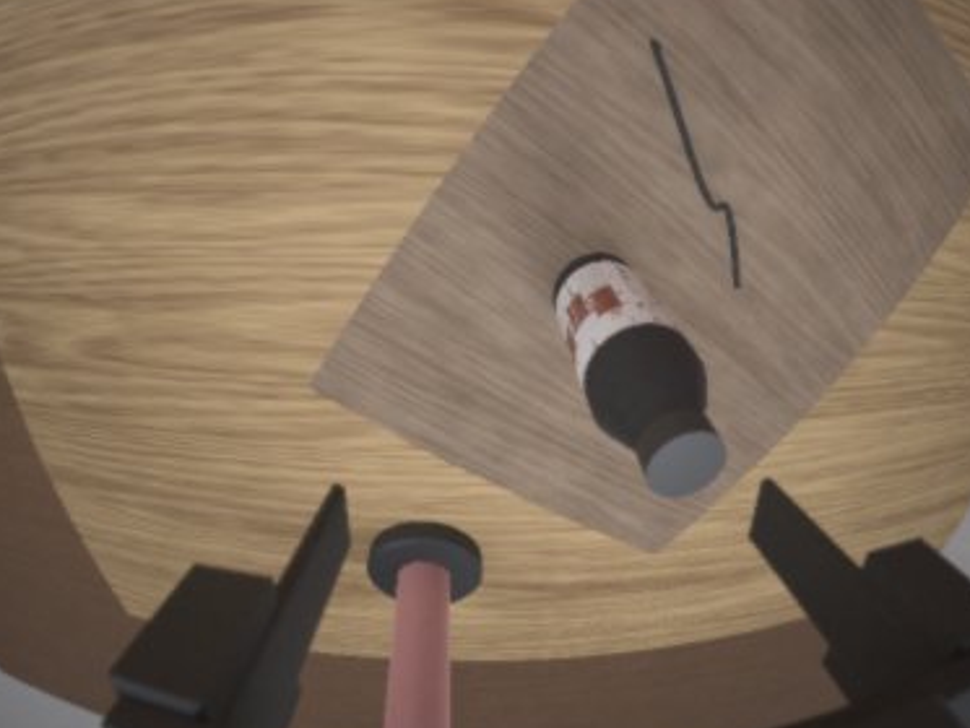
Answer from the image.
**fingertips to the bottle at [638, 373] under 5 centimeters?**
No.

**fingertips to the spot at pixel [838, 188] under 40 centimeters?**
Yes.

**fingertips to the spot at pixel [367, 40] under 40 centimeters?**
Yes.

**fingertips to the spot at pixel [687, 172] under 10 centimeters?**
No.

